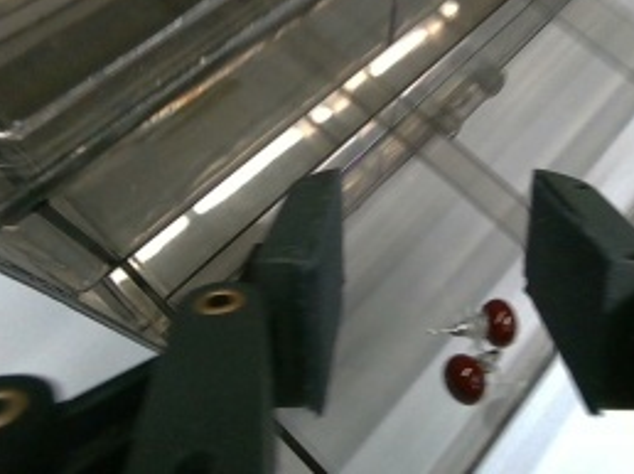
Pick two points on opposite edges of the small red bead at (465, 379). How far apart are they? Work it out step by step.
Real size ~ 1.0 cm
Opposite edges: (465, 357), (465, 404)
Size in pixels = 404 - 357 = 47 px
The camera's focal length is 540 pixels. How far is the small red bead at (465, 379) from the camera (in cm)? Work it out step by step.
Distance from the camera = focal length * real size / size in pixels = 540 * 1.0 / 47 = 11.5 cm
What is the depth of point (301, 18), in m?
0.09
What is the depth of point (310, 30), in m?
0.09
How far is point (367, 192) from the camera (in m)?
0.18
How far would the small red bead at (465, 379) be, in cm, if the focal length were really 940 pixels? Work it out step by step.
Distance from the camera = focal length * real size / size in pixels = 940 * 1.0 / 47 = 20.0 cm
